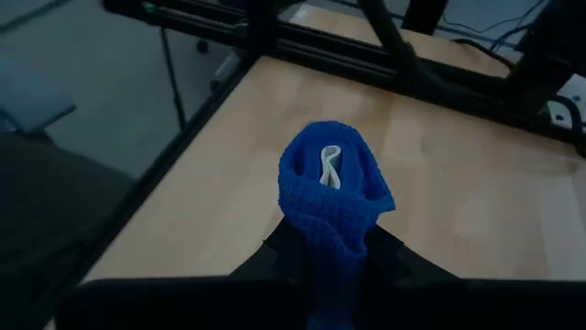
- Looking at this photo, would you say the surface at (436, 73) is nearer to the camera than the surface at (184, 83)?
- yes
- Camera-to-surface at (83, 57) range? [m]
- 1.6 metres
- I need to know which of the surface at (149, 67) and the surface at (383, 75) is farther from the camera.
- the surface at (149, 67)
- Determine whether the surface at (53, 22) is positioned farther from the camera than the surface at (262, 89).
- yes
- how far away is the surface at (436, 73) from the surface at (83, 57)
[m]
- 1.9 metres
